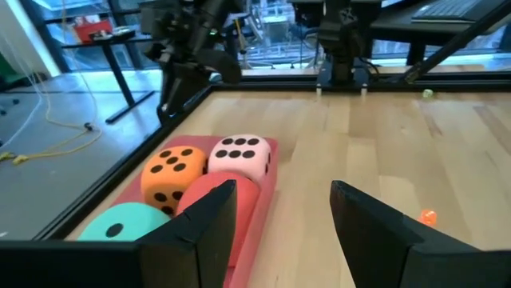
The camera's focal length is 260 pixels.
How far is the smooth pink plastic tray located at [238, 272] displaced sideways from the gripper fingers?
Answer: It comes to 2.8 cm left.
How far forward, along the gripper's axis, is the smooth pink plastic tray from the tips of the jaws?
Answer: 8.8 cm forward.
